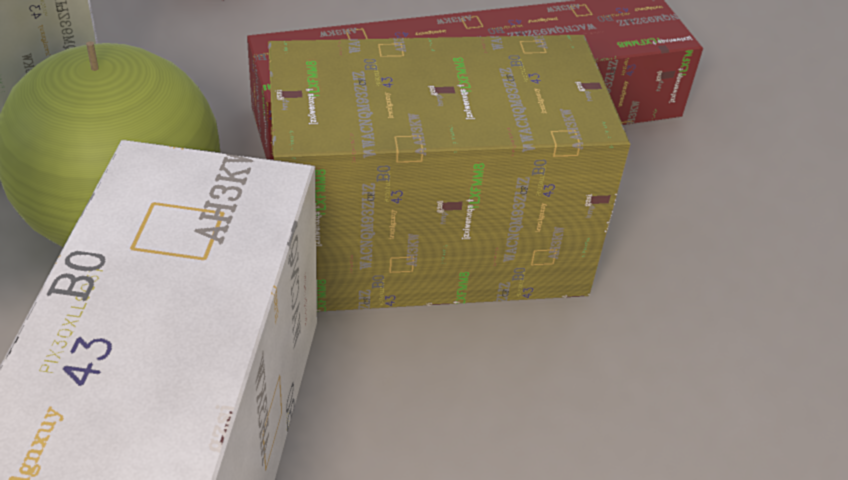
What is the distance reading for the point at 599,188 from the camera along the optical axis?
1.136 ft

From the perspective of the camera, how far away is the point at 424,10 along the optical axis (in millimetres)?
520

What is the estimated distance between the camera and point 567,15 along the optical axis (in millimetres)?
453

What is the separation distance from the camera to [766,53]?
0.512m

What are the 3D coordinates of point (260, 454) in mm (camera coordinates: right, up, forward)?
(-46, -61, 290)

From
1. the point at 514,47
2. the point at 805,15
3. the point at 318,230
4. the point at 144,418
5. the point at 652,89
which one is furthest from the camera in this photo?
the point at 805,15

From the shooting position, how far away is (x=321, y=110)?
0.334 m

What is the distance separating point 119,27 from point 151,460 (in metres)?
0.308

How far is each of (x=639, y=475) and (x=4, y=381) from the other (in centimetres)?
19.6

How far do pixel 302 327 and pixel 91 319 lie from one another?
0.276 ft

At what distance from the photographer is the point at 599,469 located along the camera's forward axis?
1.094 feet

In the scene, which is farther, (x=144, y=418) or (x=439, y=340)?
(x=439, y=340)

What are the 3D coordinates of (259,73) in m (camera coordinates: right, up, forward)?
(-0.066, 0.067, 0.408)

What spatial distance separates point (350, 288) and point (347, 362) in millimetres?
27

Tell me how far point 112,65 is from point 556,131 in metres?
0.153

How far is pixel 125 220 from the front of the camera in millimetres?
292

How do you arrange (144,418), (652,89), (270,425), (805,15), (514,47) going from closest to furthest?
(144,418) < (270,425) < (514,47) < (652,89) < (805,15)

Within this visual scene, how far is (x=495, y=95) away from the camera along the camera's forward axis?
346 mm

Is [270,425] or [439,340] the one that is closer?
[270,425]

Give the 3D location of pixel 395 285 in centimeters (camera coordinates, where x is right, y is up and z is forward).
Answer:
(-1.0, -1.6, 36.8)

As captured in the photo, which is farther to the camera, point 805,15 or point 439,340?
point 805,15

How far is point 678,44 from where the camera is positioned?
0.442m

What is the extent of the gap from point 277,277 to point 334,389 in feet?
0.262
